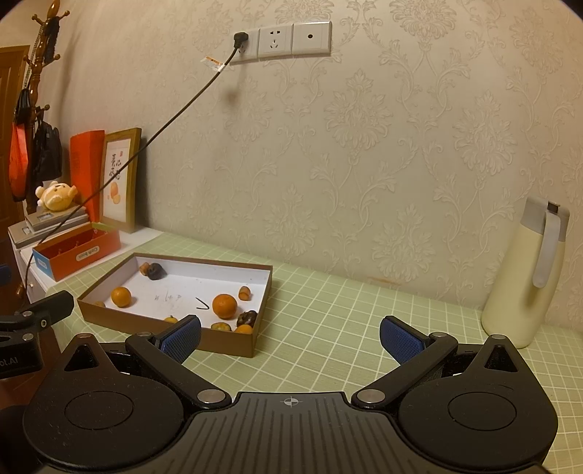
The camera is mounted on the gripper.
the cream thermos near (525, 277) vs the point at (514, 231) closest = cream thermos near (525, 277)
the point at (461, 166) vs the point at (347, 164) closest = point at (461, 166)
the point at (433, 372) vs the point at (380, 139) closest = point at (433, 372)
the point at (283, 316) vs the point at (121, 69) closest = point at (283, 316)
true distance the cream thermos near (525, 277) to the point at (380, 139) (m) = 0.38
